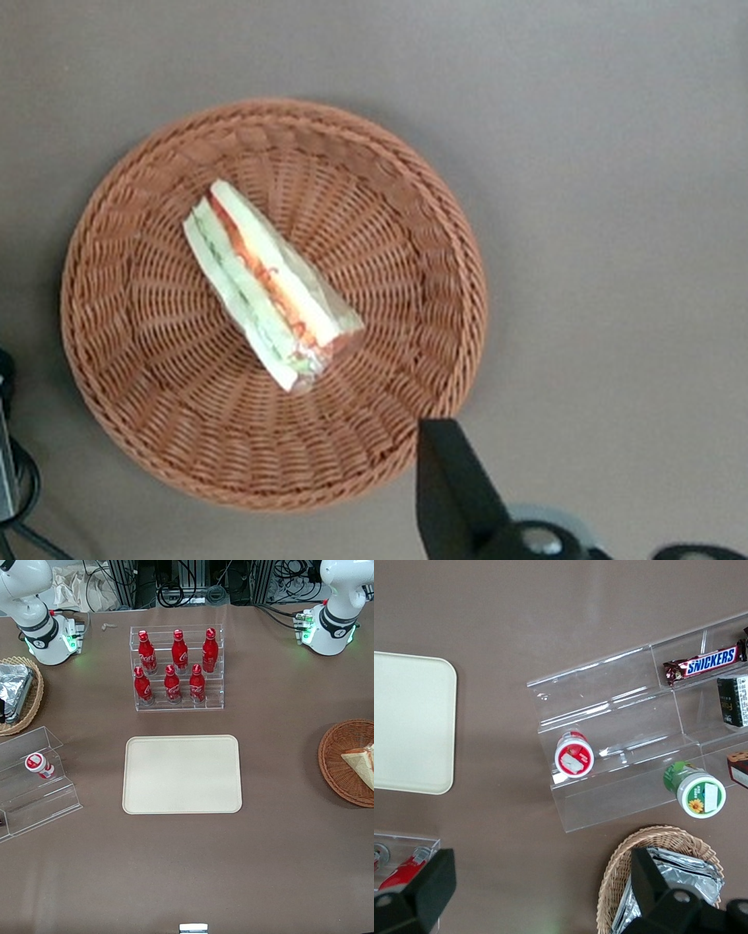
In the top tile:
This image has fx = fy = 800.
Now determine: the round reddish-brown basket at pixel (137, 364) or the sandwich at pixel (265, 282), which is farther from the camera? Between the round reddish-brown basket at pixel (137, 364) and the sandwich at pixel (265, 282), the greater distance from the camera belongs to the round reddish-brown basket.
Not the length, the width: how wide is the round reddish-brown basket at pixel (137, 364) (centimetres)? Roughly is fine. The span of the round reddish-brown basket at pixel (137, 364) from edge to edge is 29 centimetres.
